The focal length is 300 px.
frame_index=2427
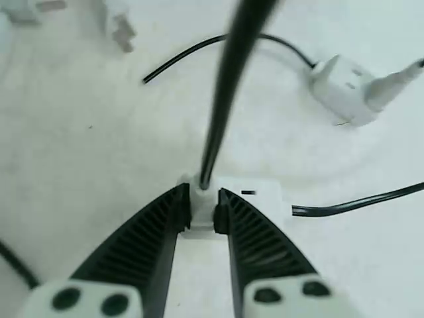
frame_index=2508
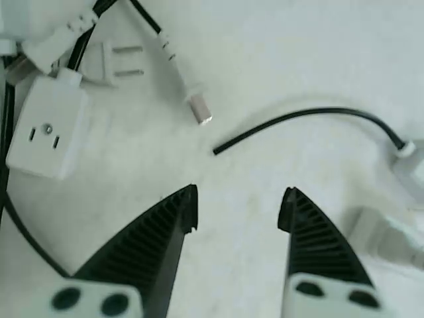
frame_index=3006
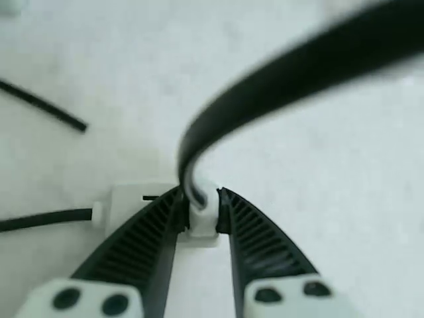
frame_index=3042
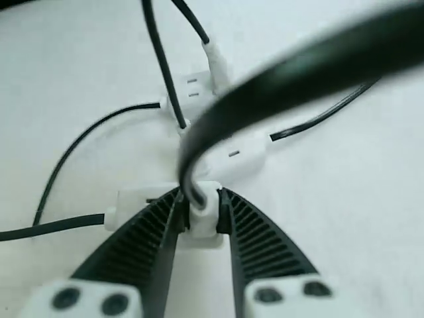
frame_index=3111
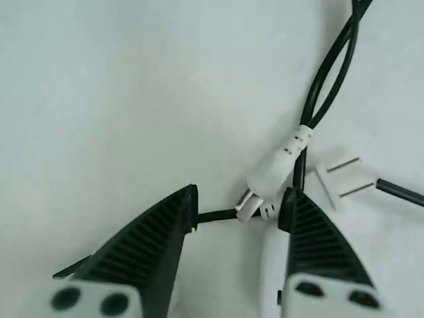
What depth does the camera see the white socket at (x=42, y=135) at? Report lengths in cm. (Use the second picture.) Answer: ~15.9 centimeters
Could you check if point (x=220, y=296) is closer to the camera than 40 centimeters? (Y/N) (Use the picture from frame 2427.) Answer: Y
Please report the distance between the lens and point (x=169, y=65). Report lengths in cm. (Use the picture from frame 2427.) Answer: ~20.0 centimeters
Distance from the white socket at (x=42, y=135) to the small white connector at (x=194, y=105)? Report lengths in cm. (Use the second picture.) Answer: ~8.3 centimeters
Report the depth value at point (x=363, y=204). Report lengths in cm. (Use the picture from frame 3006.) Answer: ~17.0 centimeters
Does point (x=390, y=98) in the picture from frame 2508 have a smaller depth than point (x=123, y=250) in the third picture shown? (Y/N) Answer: N
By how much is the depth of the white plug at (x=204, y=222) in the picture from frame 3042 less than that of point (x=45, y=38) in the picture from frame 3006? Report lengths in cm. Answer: 3.8 centimeters
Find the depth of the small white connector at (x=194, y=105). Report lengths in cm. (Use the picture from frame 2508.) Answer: ~17.8 centimeters
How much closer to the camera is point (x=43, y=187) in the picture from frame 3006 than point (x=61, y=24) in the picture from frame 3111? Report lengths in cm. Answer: 6.5 centimeters
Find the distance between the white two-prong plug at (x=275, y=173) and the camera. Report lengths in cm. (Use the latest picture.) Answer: ~15.3 centimeters
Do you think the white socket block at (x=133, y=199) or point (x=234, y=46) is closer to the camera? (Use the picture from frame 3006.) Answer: the white socket block at (x=133, y=199)
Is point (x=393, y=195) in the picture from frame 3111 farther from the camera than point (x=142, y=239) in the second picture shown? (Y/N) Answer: Y
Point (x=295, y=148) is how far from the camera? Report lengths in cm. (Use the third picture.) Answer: ~17.2 centimeters
